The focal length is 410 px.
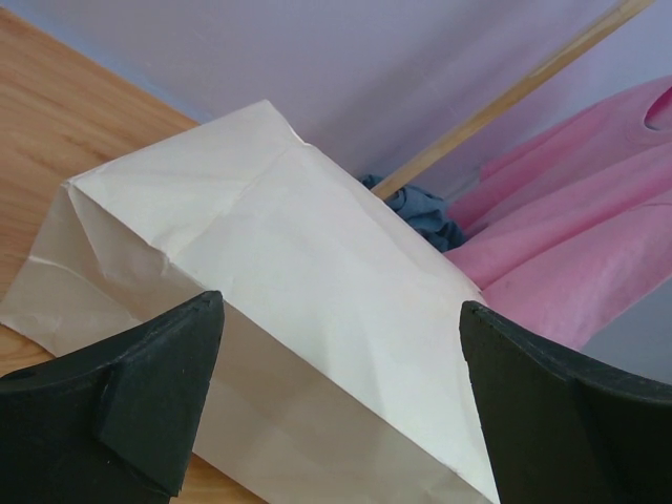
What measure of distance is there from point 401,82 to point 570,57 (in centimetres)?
20.5

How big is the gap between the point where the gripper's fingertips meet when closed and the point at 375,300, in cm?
11.8

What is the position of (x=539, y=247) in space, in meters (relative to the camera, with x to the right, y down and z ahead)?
(0.199, -0.009, 0.412)

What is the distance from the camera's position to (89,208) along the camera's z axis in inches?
7.01

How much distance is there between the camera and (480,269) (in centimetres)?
44.2

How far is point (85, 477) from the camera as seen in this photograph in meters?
0.074

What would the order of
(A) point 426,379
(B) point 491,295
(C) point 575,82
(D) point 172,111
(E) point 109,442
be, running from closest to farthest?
(E) point 109,442
(A) point 426,379
(B) point 491,295
(D) point 172,111
(C) point 575,82

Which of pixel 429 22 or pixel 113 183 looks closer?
pixel 113 183

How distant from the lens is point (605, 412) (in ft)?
0.220

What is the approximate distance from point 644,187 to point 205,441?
425 mm

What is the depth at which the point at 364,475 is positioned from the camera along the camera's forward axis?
0.776 feet

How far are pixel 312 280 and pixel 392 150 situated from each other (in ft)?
1.525

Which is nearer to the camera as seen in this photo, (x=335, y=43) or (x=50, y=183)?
(x=50, y=183)

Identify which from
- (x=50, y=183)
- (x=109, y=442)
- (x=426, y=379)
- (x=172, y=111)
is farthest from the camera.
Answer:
(x=172, y=111)

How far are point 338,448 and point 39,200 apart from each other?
0.888 ft

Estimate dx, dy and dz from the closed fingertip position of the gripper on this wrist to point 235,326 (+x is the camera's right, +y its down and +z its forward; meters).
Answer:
(-0.051, 0.016, 0.049)

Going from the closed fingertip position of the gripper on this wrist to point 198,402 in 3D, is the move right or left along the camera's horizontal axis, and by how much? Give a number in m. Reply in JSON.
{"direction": "left", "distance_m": 0.044}

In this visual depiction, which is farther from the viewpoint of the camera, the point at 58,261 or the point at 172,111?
the point at 172,111

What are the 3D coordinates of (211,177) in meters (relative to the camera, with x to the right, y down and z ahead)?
(-0.077, -0.046, 0.240)

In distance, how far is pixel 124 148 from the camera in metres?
0.388

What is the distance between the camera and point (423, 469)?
0.226m

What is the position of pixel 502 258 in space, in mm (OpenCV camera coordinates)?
(168, 3, 431)

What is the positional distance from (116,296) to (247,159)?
4.91 inches

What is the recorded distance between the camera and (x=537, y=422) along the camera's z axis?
0.297 feet

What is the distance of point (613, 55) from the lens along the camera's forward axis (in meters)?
0.619

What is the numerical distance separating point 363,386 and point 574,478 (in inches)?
5.75

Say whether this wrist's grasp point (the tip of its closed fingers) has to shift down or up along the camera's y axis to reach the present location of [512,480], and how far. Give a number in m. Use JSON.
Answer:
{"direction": "down", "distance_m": 0.038}
